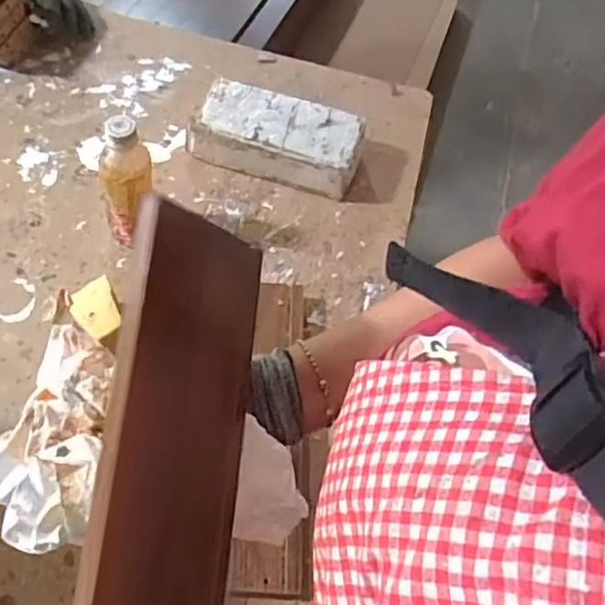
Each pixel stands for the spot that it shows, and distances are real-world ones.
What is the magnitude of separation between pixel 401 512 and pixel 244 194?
1.910ft

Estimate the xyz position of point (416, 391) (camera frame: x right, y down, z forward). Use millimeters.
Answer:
(48, 37, 270)

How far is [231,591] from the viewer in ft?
1.69

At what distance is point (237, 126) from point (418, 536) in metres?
0.60

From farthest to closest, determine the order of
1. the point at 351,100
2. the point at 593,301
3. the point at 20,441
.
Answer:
the point at 351,100 > the point at 20,441 > the point at 593,301

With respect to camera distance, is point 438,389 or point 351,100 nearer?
point 438,389

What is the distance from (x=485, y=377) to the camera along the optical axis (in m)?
0.26

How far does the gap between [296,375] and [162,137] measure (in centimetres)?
50.2

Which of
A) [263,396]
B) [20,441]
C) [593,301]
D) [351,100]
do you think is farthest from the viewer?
[351,100]

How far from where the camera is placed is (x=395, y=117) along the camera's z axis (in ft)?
2.89

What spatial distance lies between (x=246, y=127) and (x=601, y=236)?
1.898 ft

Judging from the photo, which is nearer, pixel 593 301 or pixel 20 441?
pixel 593 301

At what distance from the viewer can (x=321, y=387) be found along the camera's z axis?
425mm

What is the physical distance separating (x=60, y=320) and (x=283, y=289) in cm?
29.6

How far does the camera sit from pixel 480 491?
0.22 meters

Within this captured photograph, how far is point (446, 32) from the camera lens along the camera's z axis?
101.79 inches

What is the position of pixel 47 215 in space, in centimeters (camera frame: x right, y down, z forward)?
(-31.5, -10.9, 70.5)

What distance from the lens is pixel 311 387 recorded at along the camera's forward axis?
425mm

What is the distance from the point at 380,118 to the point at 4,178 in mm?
525

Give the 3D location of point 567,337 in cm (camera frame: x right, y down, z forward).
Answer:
(9.3, 1.1, 22.3)

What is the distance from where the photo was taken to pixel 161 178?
2.472 feet

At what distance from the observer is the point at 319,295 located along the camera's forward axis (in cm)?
69.7

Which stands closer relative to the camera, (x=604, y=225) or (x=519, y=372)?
(x=604, y=225)
